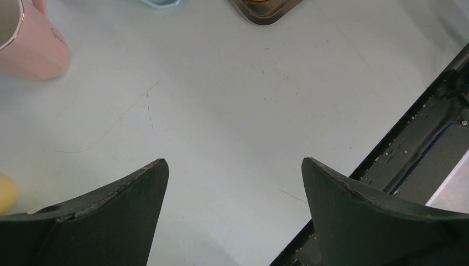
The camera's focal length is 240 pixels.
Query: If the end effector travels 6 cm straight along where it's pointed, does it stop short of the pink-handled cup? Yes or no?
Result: Yes
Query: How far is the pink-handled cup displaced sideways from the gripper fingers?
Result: Around 21 cm left.
